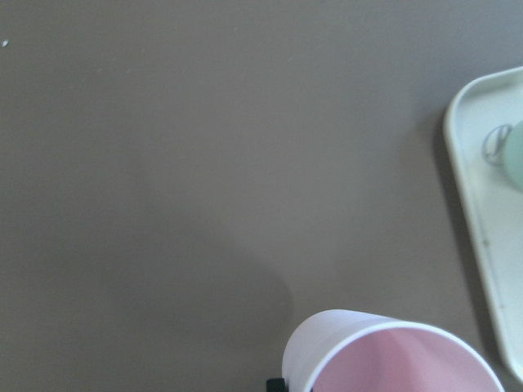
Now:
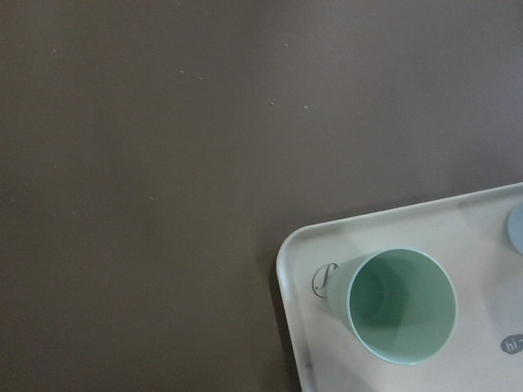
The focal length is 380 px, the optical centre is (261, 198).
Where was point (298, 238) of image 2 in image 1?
[467, 95]
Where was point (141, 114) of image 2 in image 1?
out of view
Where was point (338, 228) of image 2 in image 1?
[510, 81]
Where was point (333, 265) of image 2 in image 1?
[506, 126]
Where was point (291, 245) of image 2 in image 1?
[459, 105]
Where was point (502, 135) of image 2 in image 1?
out of view
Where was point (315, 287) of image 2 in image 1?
[486, 154]
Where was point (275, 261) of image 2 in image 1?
[441, 126]
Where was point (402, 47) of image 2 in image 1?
out of view
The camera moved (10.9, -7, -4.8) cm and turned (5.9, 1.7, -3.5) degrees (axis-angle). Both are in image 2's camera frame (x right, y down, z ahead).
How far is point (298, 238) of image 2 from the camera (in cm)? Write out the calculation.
Same point in image 1: (467, 95)
Lens distortion: small
Corrected for the turn = (467, 95) rotated by (-5.9, -1.7, 3.5) degrees = (453, 149)
Disparity in x = 453 - 298 = 155 px
Pixels from centre = 453 - 261 = 192 px
Depth = (focal length * move right - pixels from centre * move ahead) / disparity = (380 * 10.9 - 192 * (-4.8)) / 155 = (4142 - (-921.6)) / 155 = 5063.6 / 155 = 32.7 cm
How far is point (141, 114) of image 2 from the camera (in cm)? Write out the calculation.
Same point in image 1: out of view, so can't triangulate
Depth: about 33.2 cm
